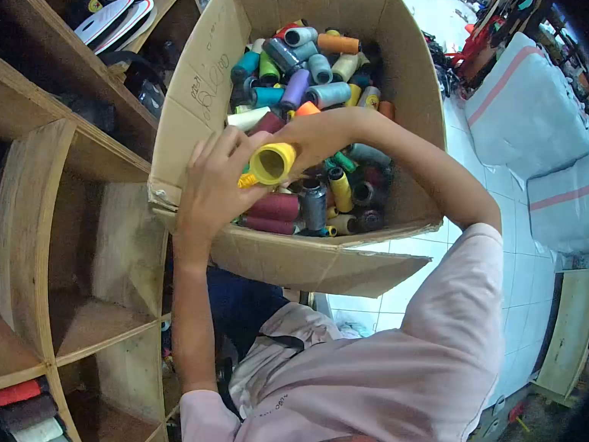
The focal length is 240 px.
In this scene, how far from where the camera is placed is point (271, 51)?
0.475 metres

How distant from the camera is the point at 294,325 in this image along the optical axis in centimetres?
47.2

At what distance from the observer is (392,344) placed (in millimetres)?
214

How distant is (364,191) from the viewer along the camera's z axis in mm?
485

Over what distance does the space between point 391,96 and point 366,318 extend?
0.933 metres

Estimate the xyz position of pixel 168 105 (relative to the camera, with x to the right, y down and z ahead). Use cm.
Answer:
(-19.8, -18.9, 30.4)

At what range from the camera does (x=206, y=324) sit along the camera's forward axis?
0.916ft

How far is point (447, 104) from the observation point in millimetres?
1255

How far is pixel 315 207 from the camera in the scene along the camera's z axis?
0.488m

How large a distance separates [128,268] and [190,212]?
359 millimetres

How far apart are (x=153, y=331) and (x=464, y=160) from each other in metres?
1.667

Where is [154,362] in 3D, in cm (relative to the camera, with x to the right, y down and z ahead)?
(-33.2, 35.2, 42.0)

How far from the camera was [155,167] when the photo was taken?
30.0cm

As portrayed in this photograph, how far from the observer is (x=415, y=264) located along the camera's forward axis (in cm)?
30.5

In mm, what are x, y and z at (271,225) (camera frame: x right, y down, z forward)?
(-46, 10, 467)
